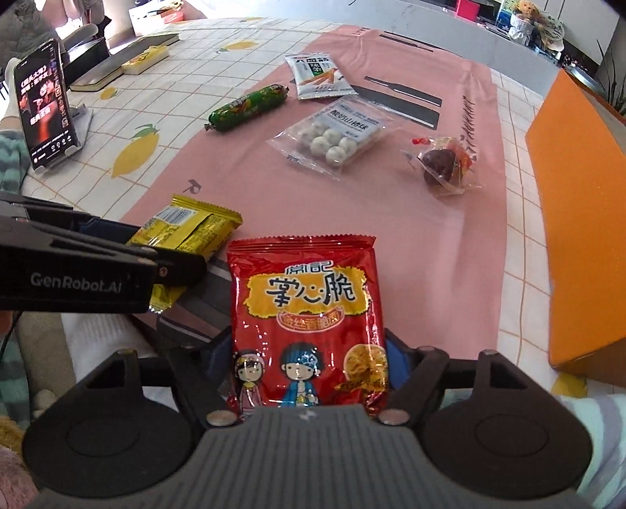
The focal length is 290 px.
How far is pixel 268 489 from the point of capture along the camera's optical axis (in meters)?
0.037

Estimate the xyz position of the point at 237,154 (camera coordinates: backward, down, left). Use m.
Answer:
(-0.236, -0.095, 0.062)

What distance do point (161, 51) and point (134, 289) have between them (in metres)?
0.484

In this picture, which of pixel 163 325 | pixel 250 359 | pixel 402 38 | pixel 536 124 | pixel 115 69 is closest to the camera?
pixel 250 359

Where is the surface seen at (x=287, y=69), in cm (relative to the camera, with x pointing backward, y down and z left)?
(-31.6, -24.8, 2.7)

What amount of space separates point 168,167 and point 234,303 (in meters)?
0.173

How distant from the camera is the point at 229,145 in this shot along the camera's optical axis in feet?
0.792

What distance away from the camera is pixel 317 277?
13.4cm

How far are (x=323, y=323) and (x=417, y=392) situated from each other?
6.0 centimetres

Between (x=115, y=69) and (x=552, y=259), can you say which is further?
(x=115, y=69)

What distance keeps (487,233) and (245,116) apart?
0.238 metres

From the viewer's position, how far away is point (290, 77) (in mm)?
305

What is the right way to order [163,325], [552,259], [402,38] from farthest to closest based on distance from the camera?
1. [402,38]
2. [552,259]
3. [163,325]

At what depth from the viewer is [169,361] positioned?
0.079 m

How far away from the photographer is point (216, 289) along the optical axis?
17.5 centimetres

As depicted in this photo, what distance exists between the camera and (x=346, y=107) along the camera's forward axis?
24.3cm

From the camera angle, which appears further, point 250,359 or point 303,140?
point 303,140

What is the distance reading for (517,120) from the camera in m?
0.293

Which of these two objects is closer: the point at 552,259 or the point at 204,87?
the point at 552,259

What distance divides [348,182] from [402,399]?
0.185 m

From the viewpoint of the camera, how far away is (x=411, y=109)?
0.276m

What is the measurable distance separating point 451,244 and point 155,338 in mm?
211

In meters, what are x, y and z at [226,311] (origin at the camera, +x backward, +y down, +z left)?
(-0.169, 0.029, 0.049)
